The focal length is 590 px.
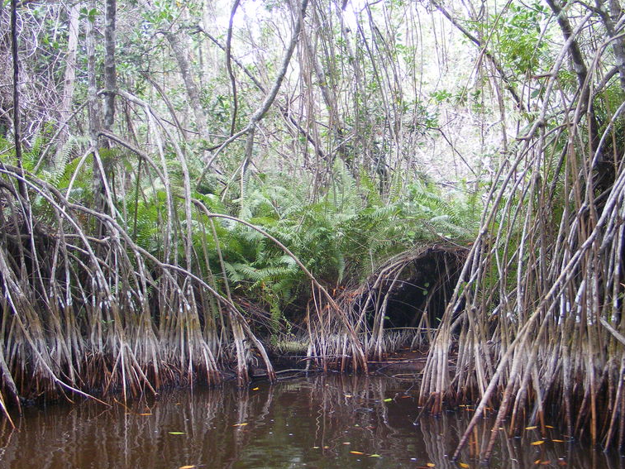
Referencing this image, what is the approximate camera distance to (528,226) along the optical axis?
349 cm

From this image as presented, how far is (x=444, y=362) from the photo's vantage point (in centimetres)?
378

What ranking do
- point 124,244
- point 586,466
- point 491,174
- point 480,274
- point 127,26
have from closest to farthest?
point 586,466, point 480,274, point 124,244, point 491,174, point 127,26

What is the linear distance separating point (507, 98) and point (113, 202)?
4358 mm

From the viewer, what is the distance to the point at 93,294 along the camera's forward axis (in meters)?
4.45

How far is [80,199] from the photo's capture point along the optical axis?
17.1 feet

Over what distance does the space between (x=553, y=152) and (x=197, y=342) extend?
3073 millimetres

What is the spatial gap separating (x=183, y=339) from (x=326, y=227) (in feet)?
5.63

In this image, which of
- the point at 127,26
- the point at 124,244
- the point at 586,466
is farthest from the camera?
the point at 127,26

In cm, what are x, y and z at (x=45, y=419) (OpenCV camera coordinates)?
(-170, 118, 382)

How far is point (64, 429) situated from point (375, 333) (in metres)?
3.03

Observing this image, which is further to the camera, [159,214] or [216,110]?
[216,110]

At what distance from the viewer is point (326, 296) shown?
17.7 ft

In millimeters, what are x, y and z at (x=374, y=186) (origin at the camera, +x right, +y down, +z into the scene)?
(614, -477, 5867)

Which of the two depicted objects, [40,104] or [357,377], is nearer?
[357,377]

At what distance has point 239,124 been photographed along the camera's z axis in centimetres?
875

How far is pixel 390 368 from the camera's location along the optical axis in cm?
542

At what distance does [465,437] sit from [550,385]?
813mm

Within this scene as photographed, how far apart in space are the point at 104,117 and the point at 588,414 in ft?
15.0

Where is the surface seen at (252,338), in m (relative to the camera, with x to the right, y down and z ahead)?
(-0.50, 0.87, 4.97)

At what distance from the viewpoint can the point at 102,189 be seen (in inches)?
205

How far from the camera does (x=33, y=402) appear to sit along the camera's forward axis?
4205 millimetres

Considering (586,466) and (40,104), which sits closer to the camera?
(586,466)
